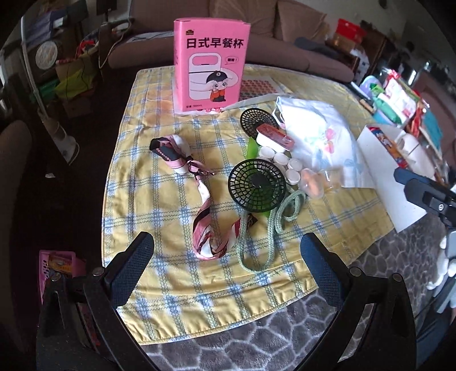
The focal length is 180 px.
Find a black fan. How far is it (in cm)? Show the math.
Position in the image: (257, 186)
Opposite edges: (228, 189), (285, 181)
Size in the image = sqrt((285 - 228)^2 + (189 - 181)^2) = 58 px
Actual size ≈ 6.6 cm
Depth = focal length * actual size / size in the image = 180 * 6.6 / 58 = 20.5 cm
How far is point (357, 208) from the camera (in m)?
0.204
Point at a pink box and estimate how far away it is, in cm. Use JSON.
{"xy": [209, 46], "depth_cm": 18.7}
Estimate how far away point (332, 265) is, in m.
0.068
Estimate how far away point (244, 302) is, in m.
0.132
